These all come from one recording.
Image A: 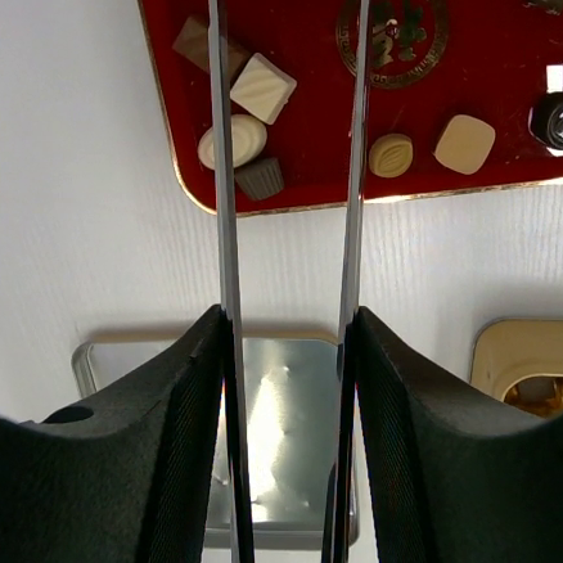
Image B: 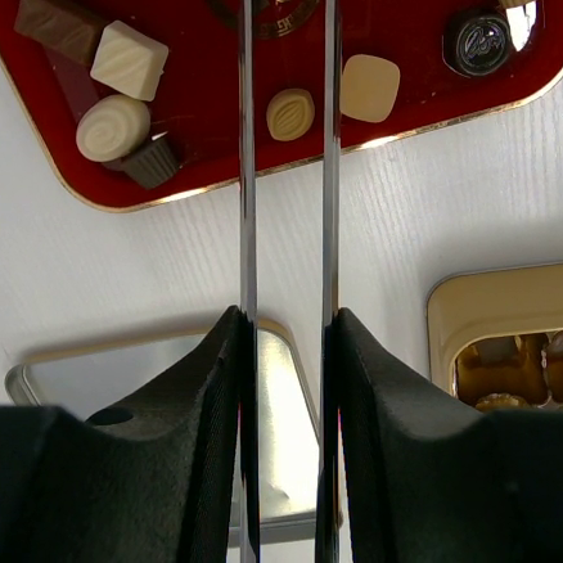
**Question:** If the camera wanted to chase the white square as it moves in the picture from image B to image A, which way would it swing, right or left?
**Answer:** right

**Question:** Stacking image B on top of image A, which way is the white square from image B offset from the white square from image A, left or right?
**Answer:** left

